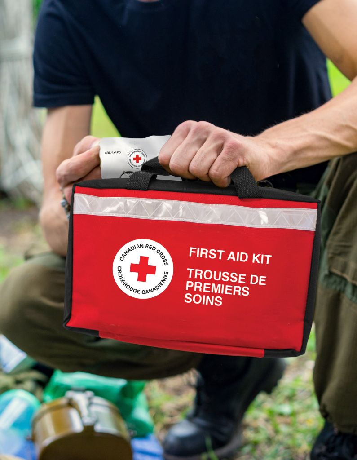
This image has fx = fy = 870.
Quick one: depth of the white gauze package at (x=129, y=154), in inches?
40.8 inches

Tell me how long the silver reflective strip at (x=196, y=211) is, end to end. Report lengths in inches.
10.8 inches

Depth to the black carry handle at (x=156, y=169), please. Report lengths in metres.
1.030 metres

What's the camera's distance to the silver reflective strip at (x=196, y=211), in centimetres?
99.0 centimetres

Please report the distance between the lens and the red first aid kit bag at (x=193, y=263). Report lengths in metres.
0.993 metres

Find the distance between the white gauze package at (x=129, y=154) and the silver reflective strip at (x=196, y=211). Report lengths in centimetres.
11.5 centimetres

